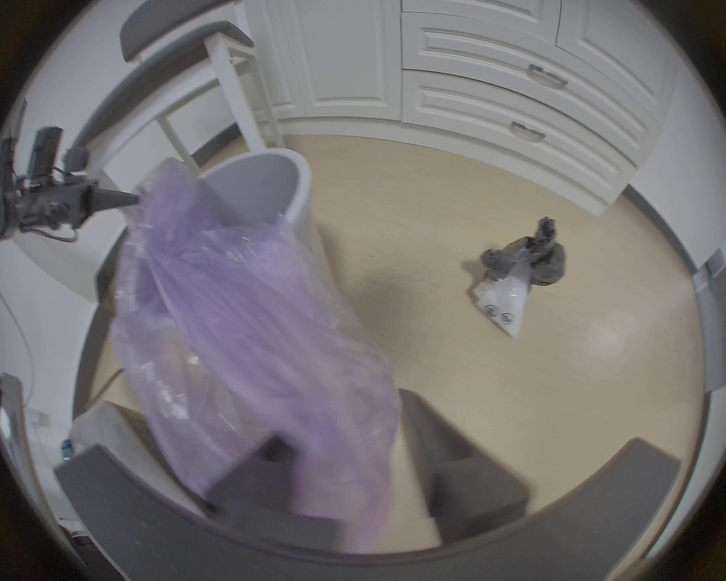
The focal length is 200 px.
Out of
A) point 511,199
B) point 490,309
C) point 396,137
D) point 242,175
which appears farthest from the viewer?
point 396,137

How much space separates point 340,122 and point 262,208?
659 millimetres

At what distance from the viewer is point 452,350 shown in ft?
0.99

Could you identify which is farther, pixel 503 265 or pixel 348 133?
pixel 348 133

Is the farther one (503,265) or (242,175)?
(503,265)

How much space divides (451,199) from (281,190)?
429mm

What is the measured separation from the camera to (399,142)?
61.5 centimetres

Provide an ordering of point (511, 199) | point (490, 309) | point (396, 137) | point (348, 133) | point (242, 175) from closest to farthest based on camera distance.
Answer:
1. point (242, 175)
2. point (490, 309)
3. point (511, 199)
4. point (396, 137)
5. point (348, 133)

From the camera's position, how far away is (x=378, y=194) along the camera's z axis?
0.48 meters

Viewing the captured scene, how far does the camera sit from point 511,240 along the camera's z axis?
38.9cm

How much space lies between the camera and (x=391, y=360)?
12.05 inches

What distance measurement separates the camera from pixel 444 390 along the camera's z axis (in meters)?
0.28

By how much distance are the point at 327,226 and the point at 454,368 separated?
39.5 cm

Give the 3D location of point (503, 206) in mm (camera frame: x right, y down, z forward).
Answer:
(383, -231, 440)

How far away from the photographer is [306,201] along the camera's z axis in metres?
0.13

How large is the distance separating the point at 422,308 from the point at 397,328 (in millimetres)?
58

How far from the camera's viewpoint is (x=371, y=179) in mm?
516

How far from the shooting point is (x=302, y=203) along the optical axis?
130mm

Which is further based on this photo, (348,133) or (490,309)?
(348,133)

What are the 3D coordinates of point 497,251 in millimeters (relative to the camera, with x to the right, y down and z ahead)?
(224, -65, 282)

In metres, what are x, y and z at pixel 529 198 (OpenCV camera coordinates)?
(0.511, -0.286, 0.453)

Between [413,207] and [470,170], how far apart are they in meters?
0.29

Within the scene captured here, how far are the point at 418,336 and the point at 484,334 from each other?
121 mm
